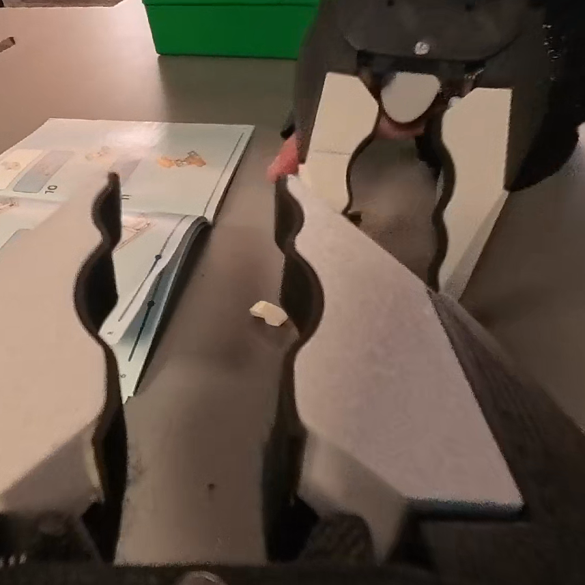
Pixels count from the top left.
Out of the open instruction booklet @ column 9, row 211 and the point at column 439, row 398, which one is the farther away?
The open instruction booklet @ column 9, row 211, I'd say.
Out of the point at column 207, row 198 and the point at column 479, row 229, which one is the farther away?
The point at column 207, row 198, I'd say.
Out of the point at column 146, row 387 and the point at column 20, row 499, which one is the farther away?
The point at column 146, row 387, I'd say.
